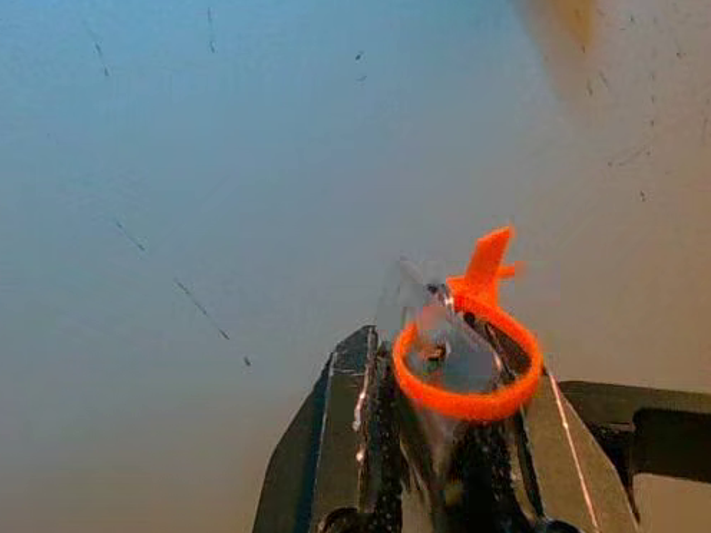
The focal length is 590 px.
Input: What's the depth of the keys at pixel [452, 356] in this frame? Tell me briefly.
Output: The keys at pixel [452, 356] is at a depth of 92 millimeters.
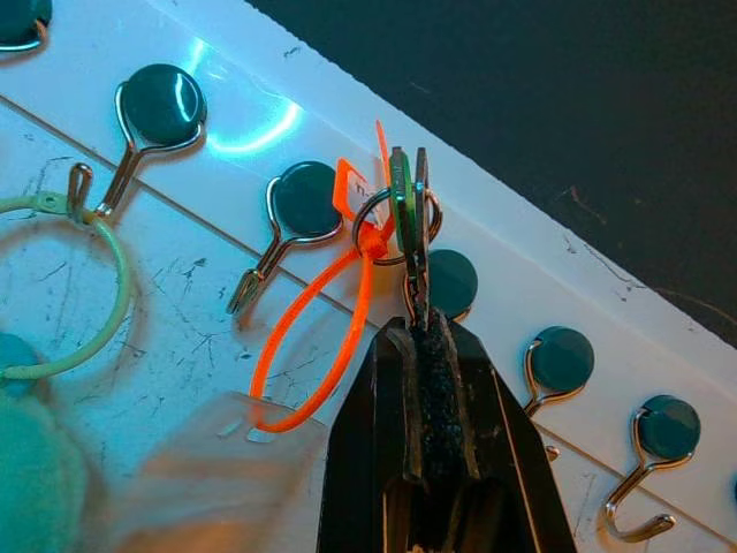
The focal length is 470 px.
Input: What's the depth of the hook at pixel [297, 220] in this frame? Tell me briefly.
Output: The hook at pixel [297, 220] is at a depth of 127 millimeters.
